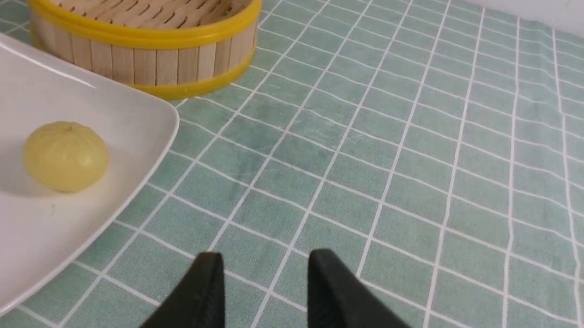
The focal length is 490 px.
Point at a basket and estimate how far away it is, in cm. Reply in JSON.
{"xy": [144, 16], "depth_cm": 49.7}
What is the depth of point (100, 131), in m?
0.394
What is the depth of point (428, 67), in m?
0.556
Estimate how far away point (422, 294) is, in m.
0.331
